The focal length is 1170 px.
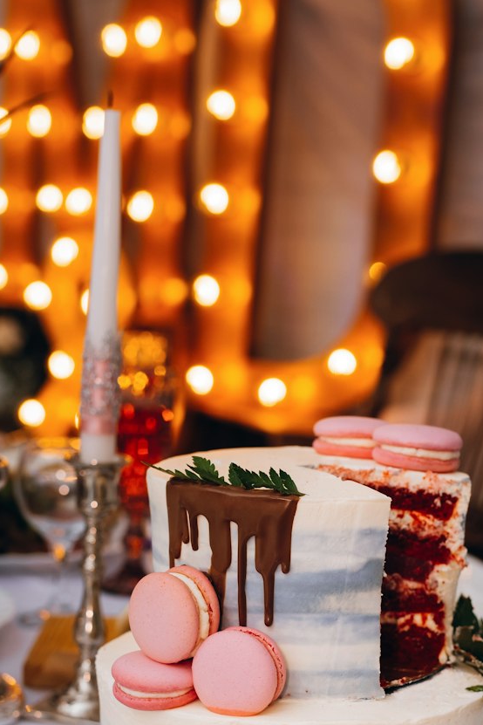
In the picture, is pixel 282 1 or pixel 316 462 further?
pixel 282 1

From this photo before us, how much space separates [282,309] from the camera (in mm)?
3469

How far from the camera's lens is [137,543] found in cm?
145

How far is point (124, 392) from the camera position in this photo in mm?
1353

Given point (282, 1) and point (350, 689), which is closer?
point (350, 689)

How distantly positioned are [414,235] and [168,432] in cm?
167

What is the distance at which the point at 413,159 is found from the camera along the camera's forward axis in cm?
289

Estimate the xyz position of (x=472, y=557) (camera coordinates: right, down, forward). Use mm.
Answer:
(338, 285, 1717)

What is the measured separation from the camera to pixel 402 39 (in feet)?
9.42

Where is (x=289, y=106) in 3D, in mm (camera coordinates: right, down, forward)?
(134, -718, 3403)

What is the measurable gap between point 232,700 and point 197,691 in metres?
0.02

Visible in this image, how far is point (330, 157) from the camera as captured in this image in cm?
334

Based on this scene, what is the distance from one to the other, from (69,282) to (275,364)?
2.74ft

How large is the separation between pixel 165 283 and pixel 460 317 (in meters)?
1.14

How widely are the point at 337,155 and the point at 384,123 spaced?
398mm

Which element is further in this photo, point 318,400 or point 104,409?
point 318,400

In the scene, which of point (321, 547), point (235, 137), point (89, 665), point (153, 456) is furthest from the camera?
point (235, 137)

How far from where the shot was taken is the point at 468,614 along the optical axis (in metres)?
0.90

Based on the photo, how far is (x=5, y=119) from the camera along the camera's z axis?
3.42ft

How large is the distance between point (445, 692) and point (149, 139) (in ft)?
9.09

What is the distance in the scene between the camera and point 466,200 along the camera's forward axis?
10.1 ft

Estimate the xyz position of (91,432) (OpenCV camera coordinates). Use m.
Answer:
(-0.14, 0.07, 1.10)

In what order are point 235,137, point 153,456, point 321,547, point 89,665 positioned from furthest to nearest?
point 235,137 > point 153,456 > point 89,665 > point 321,547
